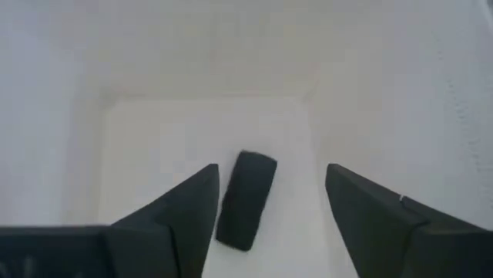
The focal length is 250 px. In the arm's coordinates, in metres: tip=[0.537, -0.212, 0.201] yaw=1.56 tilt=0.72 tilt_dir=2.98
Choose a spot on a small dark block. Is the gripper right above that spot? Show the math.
Small dark block: pixel (246, 198)
Going straight down, the gripper lands at: (235, 211)
Offset right in the image ≈ 0.012 m
Offset up in the image ≈ 0.012 m
Image right, in the arm's axes = (cos(yaw), sin(yaw)) = (cos(1.56), sin(1.56)) = (0.011, 1.000)
Image up, in the arm's axes = (-sin(yaw), cos(yaw)) = (-1.000, 0.011)
Move = offset right * image right + offset up * image up = 0.012 * (0.011, 1.000) + 0.012 * (-1.000, 0.011) = (-0.012, 0.012) m
Goal = tip + move = (0.537, -0.212) + (-0.012, 0.012) = (0.525, -0.200) m
Length of the move = sqrt((-0.012)^2 + 0.012^2) = 0.017 m
Lined up (within 0.02 m)? 0.017 < 0.02, so yes
